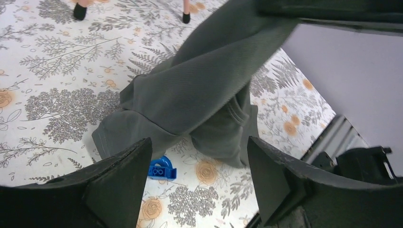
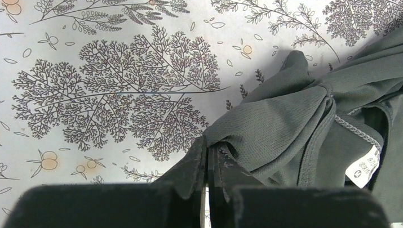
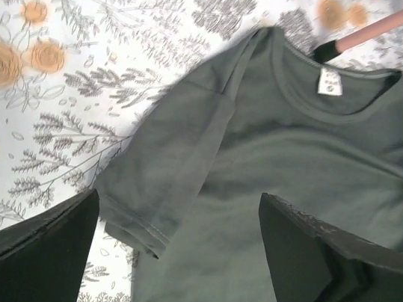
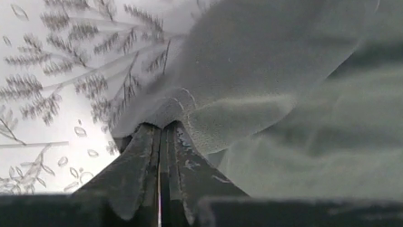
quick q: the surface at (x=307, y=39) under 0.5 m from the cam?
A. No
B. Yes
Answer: B
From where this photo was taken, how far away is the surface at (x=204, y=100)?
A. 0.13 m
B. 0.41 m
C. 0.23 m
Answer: C
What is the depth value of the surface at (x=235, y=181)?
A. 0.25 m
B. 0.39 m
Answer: A
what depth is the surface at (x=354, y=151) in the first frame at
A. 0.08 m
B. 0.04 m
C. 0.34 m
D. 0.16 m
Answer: C
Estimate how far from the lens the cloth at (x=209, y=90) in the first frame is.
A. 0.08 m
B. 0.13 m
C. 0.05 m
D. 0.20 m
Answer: B
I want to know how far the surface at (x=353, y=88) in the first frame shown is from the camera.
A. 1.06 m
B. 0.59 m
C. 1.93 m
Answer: B
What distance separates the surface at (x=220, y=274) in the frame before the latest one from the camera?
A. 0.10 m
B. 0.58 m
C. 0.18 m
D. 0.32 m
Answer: D
